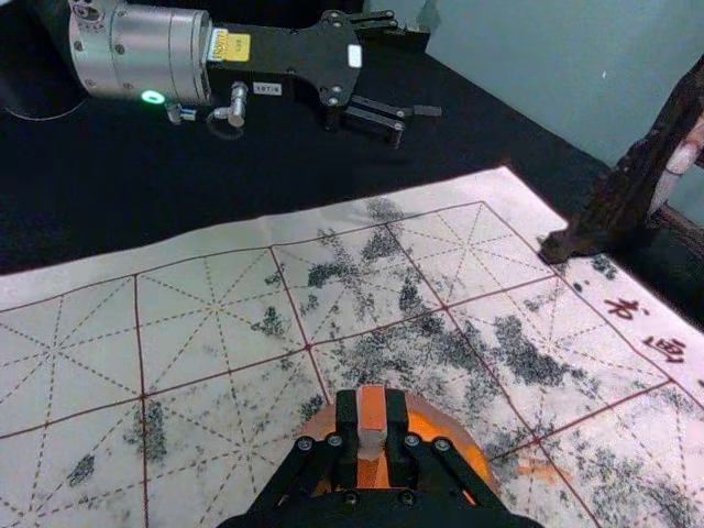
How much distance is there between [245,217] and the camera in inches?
14.23

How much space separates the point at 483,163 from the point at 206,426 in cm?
35.2

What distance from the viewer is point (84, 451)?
0.22 m

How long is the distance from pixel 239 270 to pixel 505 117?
1.255 feet

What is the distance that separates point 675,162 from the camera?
25.8cm

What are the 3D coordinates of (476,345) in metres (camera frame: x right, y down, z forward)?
(0.081, 0.052, 0.275)

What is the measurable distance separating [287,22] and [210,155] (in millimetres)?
530

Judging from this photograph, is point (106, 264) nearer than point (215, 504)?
No

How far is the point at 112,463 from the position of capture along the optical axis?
8.55 inches

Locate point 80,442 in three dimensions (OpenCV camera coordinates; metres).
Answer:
(-0.141, 0.094, 0.225)

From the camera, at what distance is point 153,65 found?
25.7 centimetres

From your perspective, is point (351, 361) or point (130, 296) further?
point (130, 296)

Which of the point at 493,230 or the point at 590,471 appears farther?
the point at 493,230

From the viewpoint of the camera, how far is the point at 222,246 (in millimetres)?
334

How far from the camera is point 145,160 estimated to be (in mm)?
418

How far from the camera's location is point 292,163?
427mm

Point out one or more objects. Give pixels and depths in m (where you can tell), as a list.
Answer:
- orange-ended block (373, 408): 0.143 m
- orange dish (453, 435)

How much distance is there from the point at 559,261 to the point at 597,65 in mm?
236
